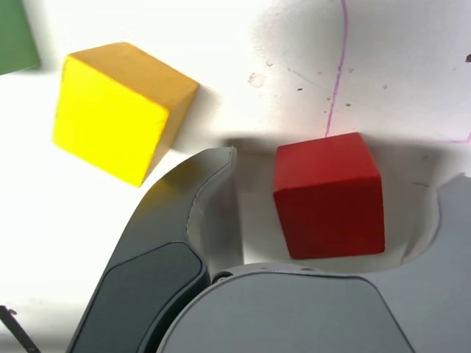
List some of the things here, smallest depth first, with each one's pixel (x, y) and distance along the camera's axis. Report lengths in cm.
- yellow cube: [118, 106], 10.4 cm
- red cube: [327, 193], 10.5 cm

